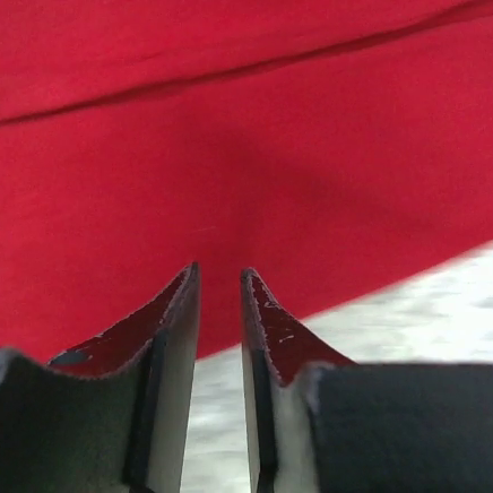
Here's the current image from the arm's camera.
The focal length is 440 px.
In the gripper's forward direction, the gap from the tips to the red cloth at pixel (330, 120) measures 86 mm.
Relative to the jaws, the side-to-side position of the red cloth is 48 mm right.
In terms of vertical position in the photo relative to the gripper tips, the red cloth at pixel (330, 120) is further up.
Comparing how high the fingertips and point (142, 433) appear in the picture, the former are higher.
